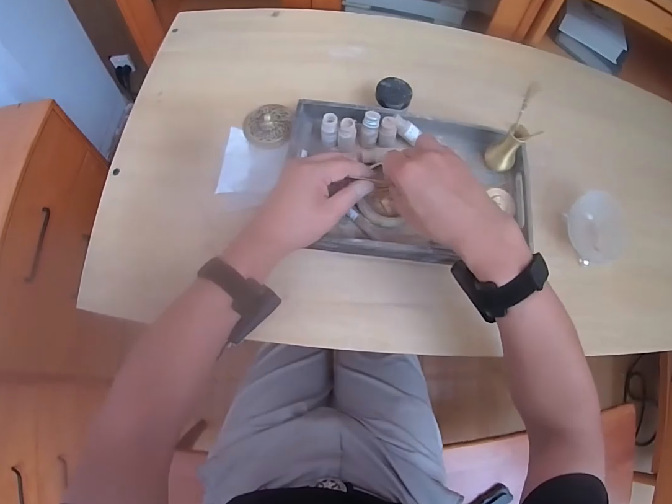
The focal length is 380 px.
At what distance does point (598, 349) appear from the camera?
1.303 feet

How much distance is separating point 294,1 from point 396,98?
1.016ft

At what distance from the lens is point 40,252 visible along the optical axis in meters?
0.653

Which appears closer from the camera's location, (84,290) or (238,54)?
(84,290)

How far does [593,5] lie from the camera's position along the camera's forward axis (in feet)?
1.813

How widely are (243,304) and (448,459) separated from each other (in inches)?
21.25

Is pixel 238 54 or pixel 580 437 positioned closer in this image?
pixel 580 437

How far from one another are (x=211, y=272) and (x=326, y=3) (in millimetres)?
515

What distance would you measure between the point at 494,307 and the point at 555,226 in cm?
24.4

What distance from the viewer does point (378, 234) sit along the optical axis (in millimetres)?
451

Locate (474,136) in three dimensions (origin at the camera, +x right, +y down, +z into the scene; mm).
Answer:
(192, -160, 491)

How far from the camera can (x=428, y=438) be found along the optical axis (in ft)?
1.754

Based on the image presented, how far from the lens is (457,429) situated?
1.064 m

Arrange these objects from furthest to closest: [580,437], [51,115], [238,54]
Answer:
[51,115]
[238,54]
[580,437]

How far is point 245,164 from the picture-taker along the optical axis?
1.536ft

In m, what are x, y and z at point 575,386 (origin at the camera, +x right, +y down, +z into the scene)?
(0.212, 0.121, 0.275)

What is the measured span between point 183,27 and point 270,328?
52.1cm

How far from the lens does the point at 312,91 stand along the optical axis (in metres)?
0.505

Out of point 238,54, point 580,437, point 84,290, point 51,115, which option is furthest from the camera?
point 51,115

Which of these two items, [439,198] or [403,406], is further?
[403,406]

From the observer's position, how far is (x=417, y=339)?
16.46 inches

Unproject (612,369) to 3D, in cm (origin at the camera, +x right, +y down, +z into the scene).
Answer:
(101.3, 43.5, 108.5)

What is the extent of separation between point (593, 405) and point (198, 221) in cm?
47.9
